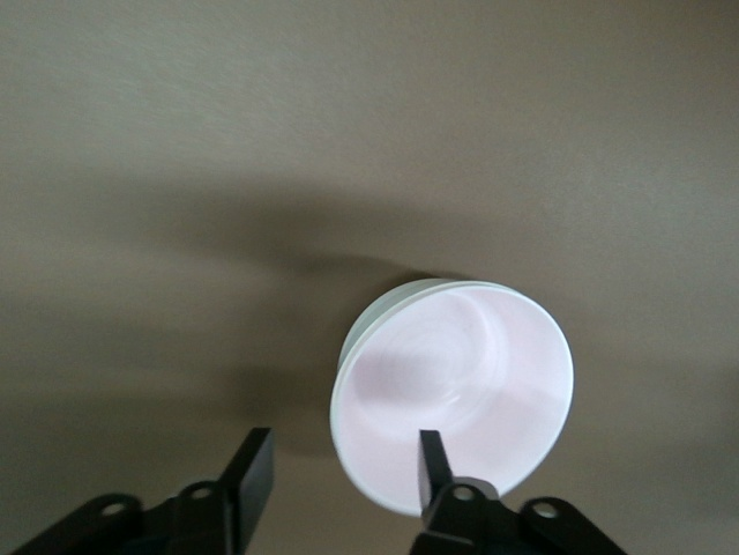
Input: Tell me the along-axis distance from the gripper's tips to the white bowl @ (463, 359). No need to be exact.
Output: ~9 centimeters
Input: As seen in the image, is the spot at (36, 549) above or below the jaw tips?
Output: Below
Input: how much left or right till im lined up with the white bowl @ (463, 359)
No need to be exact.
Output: Right 6 centimeters
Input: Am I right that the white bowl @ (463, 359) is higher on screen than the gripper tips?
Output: Yes
